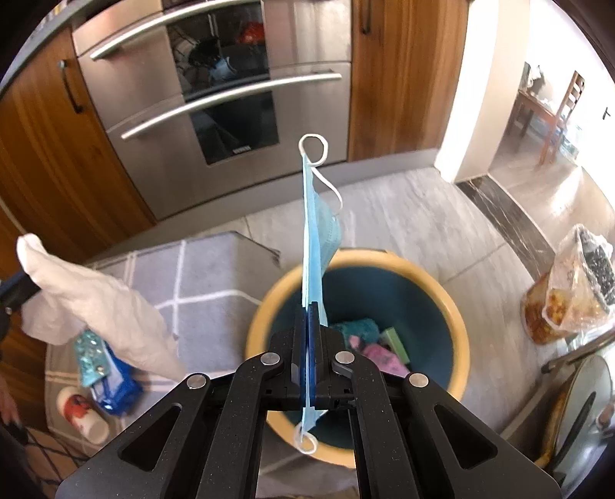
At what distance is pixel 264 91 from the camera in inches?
15.80

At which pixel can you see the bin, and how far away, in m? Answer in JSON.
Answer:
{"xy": [410, 313], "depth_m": 0.325}

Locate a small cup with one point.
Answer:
(81, 415)

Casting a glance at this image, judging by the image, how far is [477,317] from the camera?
490mm

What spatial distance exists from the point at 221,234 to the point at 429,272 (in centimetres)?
51.9

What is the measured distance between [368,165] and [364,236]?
261mm

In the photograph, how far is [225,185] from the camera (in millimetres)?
596

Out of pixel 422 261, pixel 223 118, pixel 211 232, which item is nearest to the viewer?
pixel 223 118

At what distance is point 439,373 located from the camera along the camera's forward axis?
0.243 metres

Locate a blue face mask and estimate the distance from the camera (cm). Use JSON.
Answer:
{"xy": [317, 230], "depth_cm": 13.9}

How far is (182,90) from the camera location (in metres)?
0.350

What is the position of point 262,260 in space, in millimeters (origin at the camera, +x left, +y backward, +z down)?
(79, -409, 12)

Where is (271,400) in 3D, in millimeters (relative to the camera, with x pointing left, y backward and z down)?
(12, -66, 48)

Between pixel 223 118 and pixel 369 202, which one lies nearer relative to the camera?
pixel 223 118

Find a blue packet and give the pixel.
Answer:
(112, 384)

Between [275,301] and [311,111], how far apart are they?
0.478 metres

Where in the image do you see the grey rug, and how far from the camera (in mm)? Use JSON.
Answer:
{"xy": [215, 276], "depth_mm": 332}

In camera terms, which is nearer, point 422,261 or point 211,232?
point 422,261

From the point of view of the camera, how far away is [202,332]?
28.3 cm

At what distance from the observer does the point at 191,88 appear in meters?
0.357

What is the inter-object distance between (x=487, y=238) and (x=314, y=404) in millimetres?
834

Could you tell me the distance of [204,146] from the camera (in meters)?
0.482
